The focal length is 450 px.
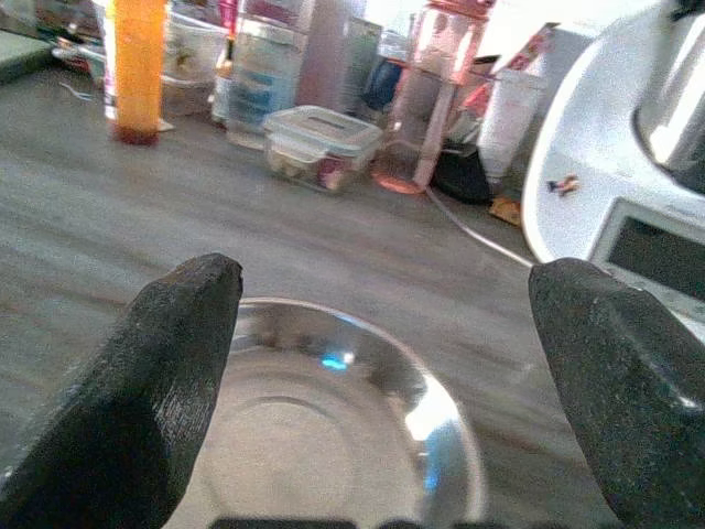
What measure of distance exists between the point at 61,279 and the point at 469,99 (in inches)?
19.97

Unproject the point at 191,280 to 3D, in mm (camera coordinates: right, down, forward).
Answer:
(-29, 4, 80)

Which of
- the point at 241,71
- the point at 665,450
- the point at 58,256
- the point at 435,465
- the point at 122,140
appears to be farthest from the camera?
the point at 241,71

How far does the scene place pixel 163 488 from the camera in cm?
6.6

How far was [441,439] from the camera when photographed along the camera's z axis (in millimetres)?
211

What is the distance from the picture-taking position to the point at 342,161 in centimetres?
45.6

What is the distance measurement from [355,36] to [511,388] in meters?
0.54

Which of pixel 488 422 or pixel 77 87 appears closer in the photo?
pixel 488 422

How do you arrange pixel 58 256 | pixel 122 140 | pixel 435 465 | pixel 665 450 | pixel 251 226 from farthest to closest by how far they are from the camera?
pixel 122 140 → pixel 251 226 → pixel 58 256 → pixel 435 465 → pixel 665 450

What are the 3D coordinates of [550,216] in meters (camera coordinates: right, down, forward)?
(0.185, -0.038, 0.414)

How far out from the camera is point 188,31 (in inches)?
20.30

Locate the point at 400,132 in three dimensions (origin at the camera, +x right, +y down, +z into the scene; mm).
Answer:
(60, -151, 540)

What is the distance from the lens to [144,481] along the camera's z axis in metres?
0.06

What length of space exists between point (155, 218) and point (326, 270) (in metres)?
0.13

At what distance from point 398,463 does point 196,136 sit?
440 millimetres

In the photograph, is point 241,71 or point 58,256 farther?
point 241,71

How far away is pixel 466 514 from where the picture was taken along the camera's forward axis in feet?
0.60

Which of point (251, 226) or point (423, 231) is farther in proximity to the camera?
point (423, 231)

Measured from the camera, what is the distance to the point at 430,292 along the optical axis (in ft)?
1.12

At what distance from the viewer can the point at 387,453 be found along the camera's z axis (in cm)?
19.9

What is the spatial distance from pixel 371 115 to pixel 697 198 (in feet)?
1.27

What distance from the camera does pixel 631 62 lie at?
1.488ft

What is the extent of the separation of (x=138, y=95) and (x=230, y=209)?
16.9 cm
